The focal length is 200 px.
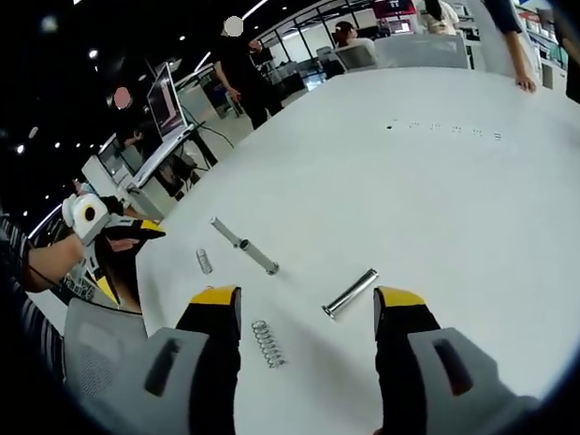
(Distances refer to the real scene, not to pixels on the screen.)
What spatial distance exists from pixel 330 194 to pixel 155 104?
0.778 metres

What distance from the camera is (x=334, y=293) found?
0.590ft

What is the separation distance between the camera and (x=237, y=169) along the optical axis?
20.17 inches

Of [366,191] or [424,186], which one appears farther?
[366,191]

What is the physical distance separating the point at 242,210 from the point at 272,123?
491 millimetres

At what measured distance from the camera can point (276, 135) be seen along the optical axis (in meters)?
0.576

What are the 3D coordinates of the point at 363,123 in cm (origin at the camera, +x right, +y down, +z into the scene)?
(17.2, -22.1, 41.0)

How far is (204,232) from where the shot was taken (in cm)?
36.8

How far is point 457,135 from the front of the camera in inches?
9.61

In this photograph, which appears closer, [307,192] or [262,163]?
[307,192]

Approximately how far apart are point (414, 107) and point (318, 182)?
361 mm

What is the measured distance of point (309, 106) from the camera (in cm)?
67.3

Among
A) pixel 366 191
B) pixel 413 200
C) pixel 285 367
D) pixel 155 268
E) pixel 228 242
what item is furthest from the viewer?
pixel 155 268

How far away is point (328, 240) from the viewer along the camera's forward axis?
0.228 metres

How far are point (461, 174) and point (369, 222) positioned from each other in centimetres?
15.9

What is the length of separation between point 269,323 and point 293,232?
4.83 inches

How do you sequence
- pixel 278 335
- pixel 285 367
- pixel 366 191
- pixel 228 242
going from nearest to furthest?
1. pixel 285 367
2. pixel 278 335
3. pixel 366 191
4. pixel 228 242

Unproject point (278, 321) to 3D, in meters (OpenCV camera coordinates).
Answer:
(-0.013, 0.106, 0.183)

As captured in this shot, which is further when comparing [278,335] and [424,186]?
[424,186]

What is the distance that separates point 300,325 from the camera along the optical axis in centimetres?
17.1

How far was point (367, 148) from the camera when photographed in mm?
329

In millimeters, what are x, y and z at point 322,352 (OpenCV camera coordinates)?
(27, 119, 144)

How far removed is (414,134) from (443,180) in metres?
0.150
